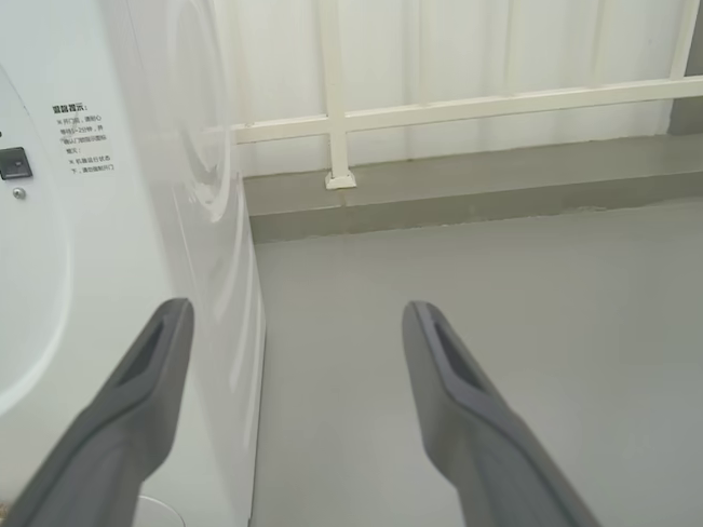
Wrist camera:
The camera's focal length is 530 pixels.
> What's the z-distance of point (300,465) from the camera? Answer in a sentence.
Point (300,465) appears at a camera distance of 0.68 m.
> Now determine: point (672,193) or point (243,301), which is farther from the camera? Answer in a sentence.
Of point (672,193) and point (243,301), the one sitting further away is point (672,193).
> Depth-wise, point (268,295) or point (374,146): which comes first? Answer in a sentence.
Comparing how far point (268,295) and point (374,146) are from the camera, the nearer is point (268,295).
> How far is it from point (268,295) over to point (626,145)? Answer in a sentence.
The estimated distance from point (626,145) to point (268,295) is 1.01 m.
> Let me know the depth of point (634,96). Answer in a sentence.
From where the picture was taken, point (634,96) is about 1.32 m away.
